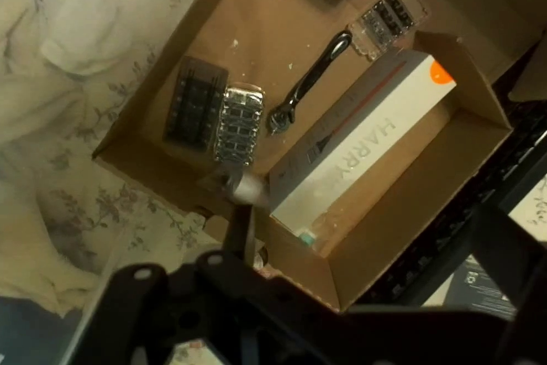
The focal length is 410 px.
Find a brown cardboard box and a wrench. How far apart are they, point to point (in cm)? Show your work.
Brown cardboard box: at (392, 226), depth: about 43.4 cm
Wrench: at (314, 77), depth: about 42.4 cm
Offset in the image plane: about 17.9 cm
Depth offset = 43.4 - 42.4 = 1.0 cm
Distance = sqrt(offset in the image plane^2 + depth offset^2) = sqrt(17.9^2 + 1.0^2) = 17.9 cm
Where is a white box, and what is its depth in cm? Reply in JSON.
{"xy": [355, 155], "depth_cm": 34.7}
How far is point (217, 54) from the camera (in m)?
0.421
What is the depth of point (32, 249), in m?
0.393
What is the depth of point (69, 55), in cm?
37.8
